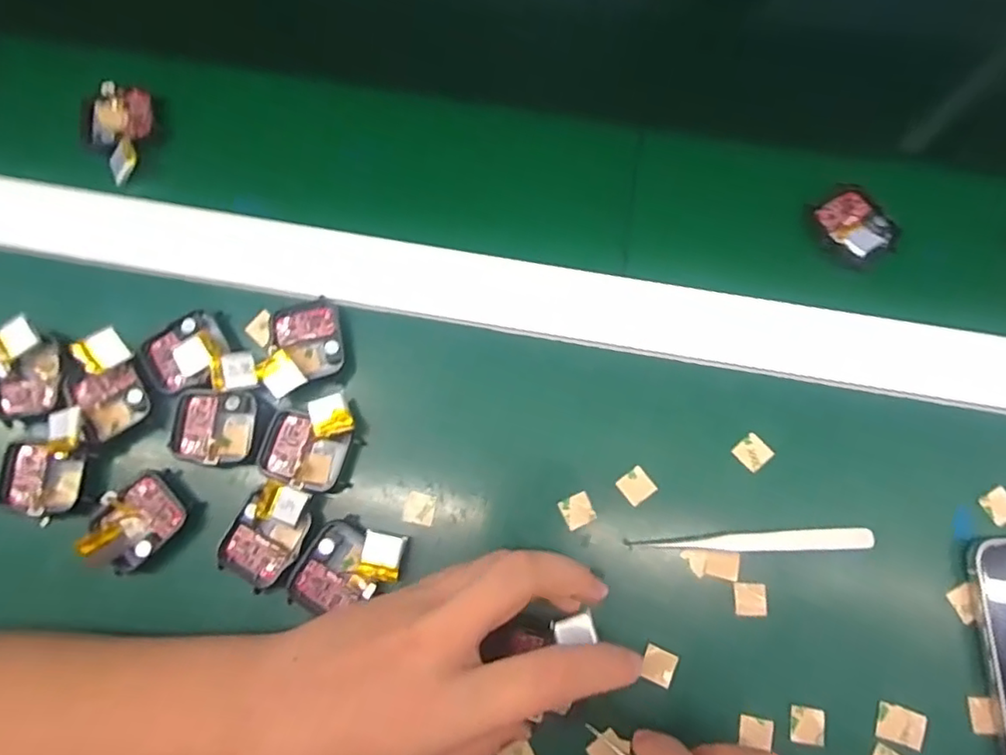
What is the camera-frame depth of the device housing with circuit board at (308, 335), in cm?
31.5
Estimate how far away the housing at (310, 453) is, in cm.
30.2
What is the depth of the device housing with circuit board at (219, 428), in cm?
30.7
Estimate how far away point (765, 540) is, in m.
0.29
